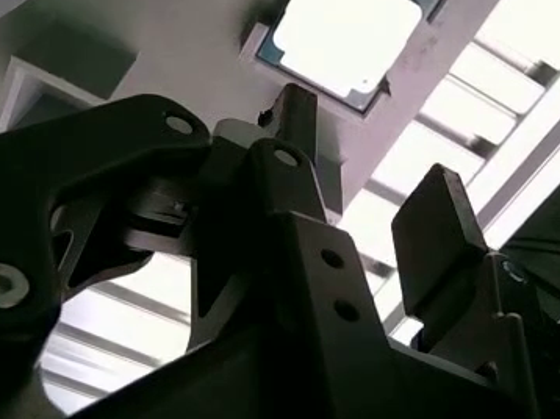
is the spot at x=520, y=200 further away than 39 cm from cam no
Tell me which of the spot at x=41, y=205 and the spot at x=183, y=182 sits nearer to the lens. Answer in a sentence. Weighing the spot at x=41, y=205 against the spot at x=183, y=182 for camera distance, the nearer is the spot at x=41, y=205.
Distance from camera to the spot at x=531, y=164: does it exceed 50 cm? no
